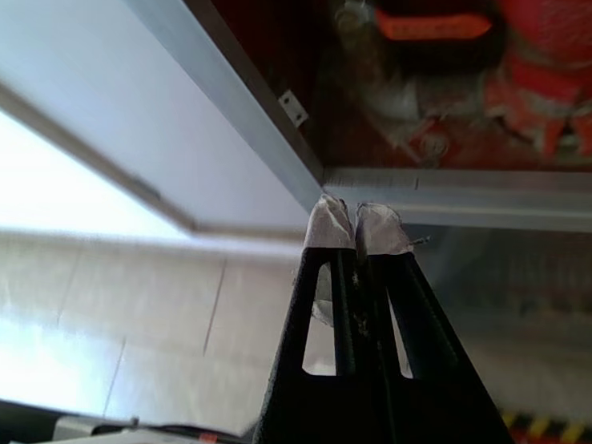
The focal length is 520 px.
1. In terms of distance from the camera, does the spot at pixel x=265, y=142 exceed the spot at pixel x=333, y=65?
No.
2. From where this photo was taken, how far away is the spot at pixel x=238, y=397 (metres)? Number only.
1.55
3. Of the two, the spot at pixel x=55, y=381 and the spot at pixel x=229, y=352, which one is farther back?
spot at pixel x=55, y=381
